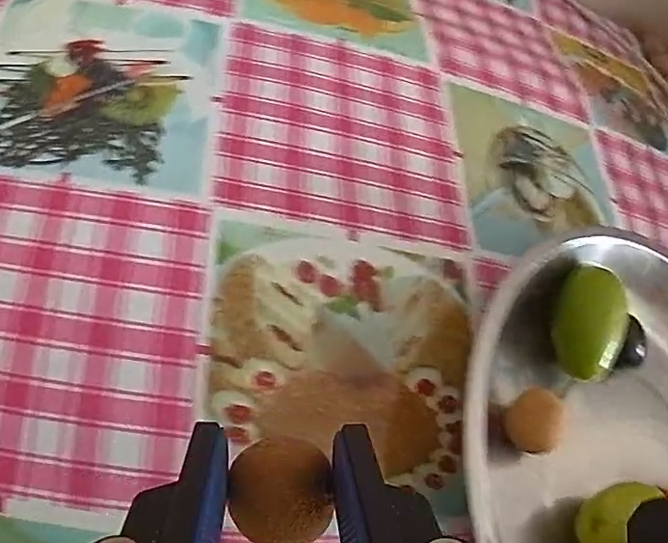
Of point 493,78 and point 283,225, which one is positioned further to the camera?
point 493,78

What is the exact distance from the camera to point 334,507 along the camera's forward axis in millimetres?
111

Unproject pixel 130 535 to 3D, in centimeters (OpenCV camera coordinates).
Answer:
(-3.1, 4.2, 8.2)

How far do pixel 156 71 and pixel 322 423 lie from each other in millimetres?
178

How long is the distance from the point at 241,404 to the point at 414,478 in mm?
70

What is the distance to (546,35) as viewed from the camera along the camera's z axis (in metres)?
0.422

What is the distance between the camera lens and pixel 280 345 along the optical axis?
0.217m

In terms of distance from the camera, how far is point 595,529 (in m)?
0.202

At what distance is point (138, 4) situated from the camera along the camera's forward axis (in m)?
0.277

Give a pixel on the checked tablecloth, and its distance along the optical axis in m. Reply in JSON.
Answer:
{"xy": [68, 280], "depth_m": 0.198}

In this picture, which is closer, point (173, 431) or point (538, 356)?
point (173, 431)

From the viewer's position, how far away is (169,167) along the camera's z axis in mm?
237

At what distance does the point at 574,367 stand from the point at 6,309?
0.229 metres

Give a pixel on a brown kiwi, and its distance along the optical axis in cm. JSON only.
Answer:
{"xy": [280, 494], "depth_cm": 11.6}

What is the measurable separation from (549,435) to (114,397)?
0.538 ft

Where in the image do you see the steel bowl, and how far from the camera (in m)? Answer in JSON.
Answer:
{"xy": [484, 376], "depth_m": 0.203}

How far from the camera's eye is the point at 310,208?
0.827ft

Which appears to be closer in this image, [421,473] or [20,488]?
[20,488]

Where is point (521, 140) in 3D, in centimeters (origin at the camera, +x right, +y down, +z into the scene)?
(11.2, -7.7, 33.2)

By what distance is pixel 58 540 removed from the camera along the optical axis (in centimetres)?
15.6
